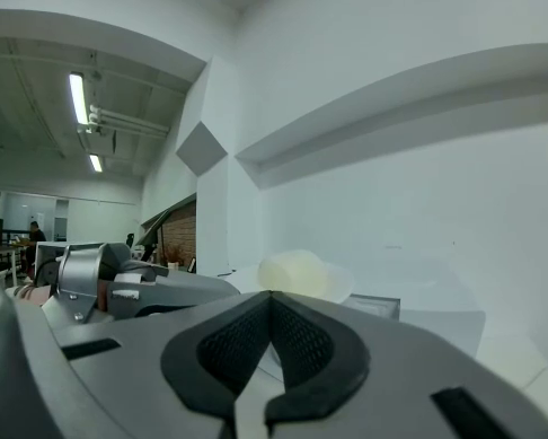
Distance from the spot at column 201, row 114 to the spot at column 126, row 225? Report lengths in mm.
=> Approximately 5661 millimeters.
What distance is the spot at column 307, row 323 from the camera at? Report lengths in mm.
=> Around 76 millimeters.
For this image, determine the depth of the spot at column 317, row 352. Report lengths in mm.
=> It's about 67 millimeters away.
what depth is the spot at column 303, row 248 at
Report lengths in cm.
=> 68.0 centimeters, roughly.
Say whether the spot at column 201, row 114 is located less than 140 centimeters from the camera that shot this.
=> yes
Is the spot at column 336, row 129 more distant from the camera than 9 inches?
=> yes
